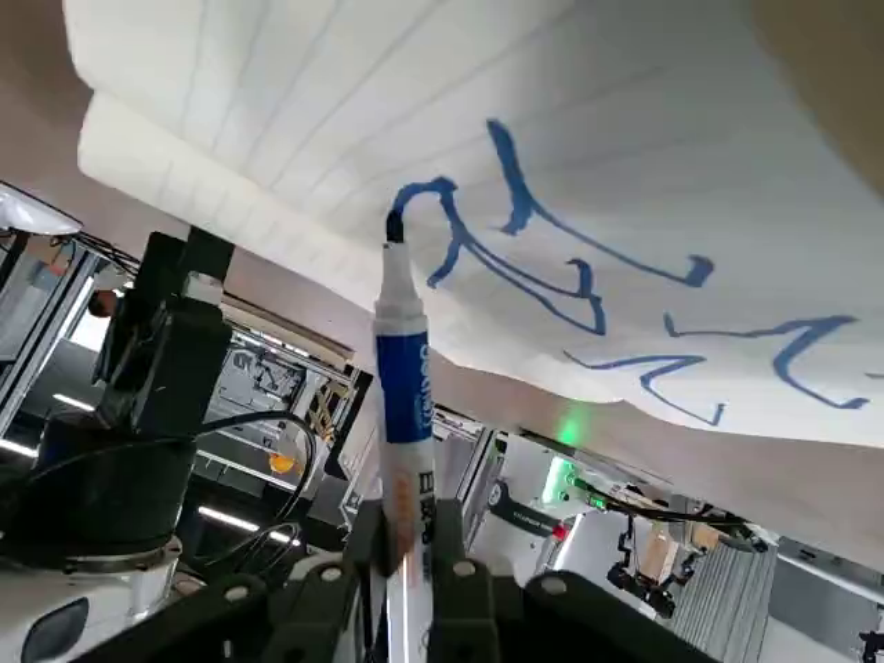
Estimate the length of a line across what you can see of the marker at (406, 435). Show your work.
Physical size: about 1.2 cm
Edges: (382, 437), (431, 434)
Size in pixels = sqrt((431 - 382)^2 + (437 - 434)^2) = 49 px
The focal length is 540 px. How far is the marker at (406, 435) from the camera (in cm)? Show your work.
Distance from the camera = focal length * physical size / size in pixels = 540 * 1.2 / 49 = 13.2 cm
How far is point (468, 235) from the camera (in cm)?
12.3
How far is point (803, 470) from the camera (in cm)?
24.6
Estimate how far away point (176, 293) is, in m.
0.26
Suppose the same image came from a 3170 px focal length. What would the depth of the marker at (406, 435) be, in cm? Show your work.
Distance from the camera = focal length * physical size / size in pixels = 3170 * 1.2 / 49 = 77.6 cm
